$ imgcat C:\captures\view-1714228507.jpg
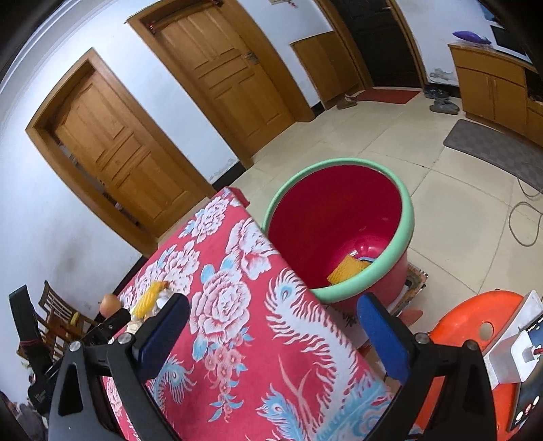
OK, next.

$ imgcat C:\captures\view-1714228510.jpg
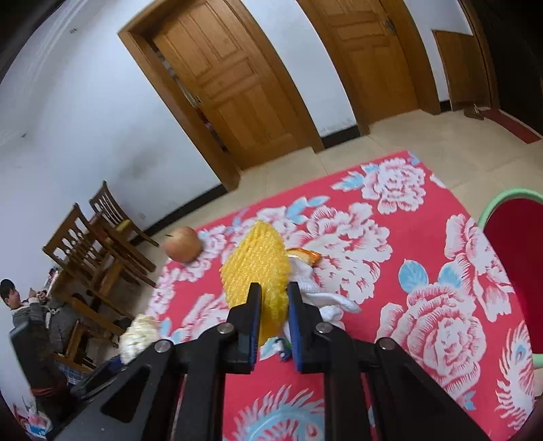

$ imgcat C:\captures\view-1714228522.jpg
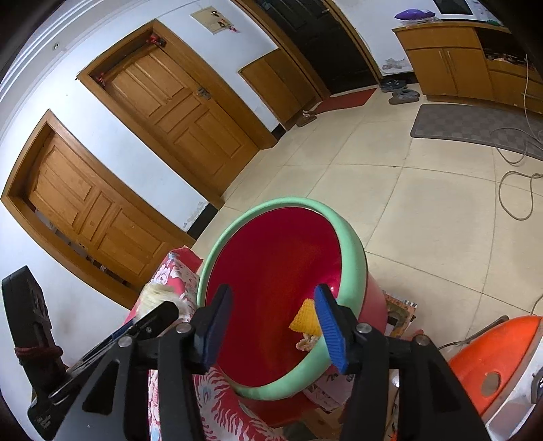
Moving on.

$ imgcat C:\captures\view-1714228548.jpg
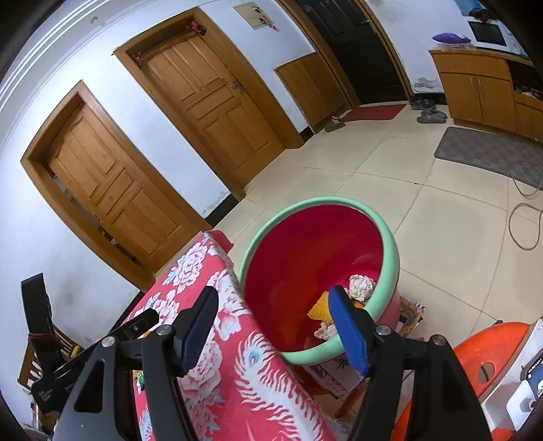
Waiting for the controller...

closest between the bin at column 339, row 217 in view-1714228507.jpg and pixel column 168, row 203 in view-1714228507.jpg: The bin at column 339, row 217 in view-1714228507.jpg.
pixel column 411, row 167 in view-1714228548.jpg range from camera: 1.0 meters.
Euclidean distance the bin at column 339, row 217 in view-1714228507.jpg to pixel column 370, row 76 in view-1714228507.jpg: 2.7 meters.
